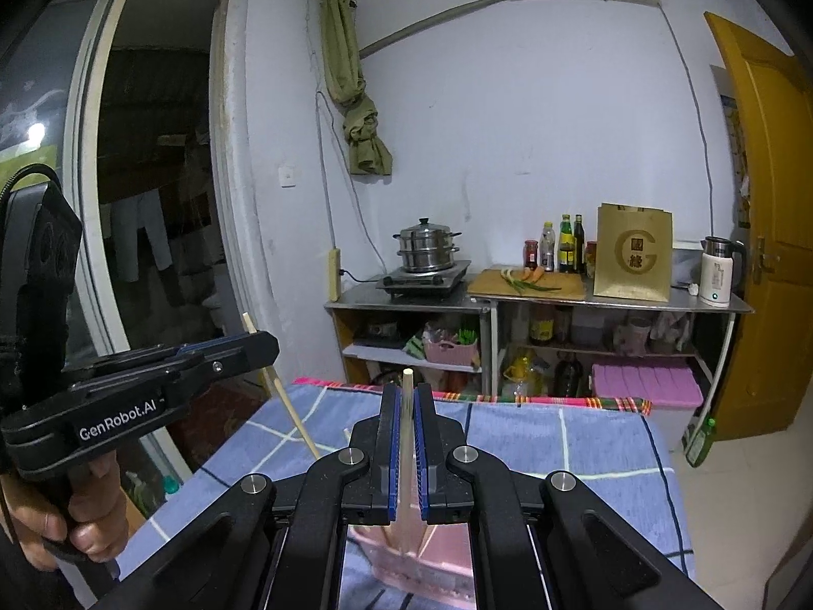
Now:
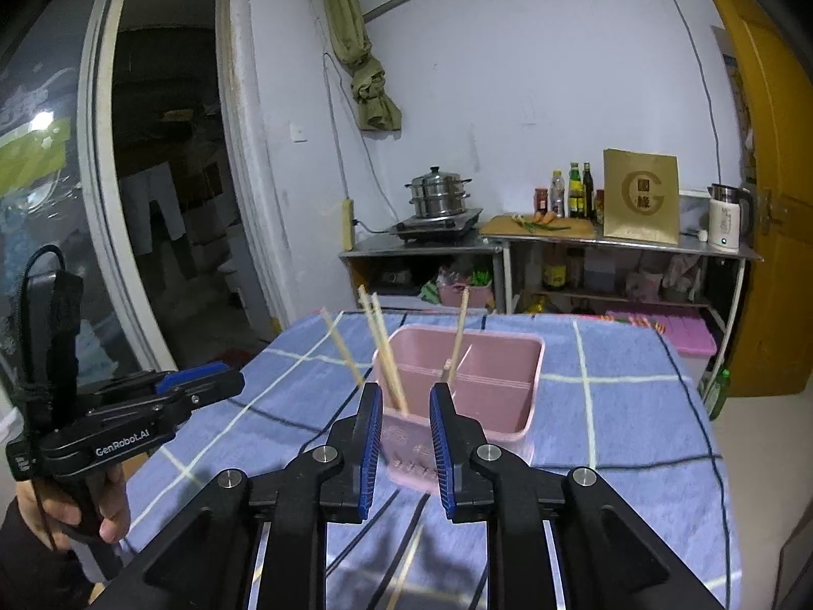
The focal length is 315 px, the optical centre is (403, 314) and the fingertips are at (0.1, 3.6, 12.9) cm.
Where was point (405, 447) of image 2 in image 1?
[389, 563]
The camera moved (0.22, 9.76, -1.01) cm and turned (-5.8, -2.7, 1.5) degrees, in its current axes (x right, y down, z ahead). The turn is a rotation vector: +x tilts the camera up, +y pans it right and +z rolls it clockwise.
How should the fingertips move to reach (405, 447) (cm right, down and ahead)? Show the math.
Same point in image 1: (389, 563)
Lens distortion: too large to triangulate
Depth ≈ 27.4 cm
Right of the camera ≈ 0.1 cm
Down from the camera ≈ 12.3 cm
Offset = (right, down, depth) - fingertips = (0.1, 12.3, 27.4) - (0.1, 3.6, 12.9) = (0.0, 8.7, 14.5) cm
Between the fingers? no
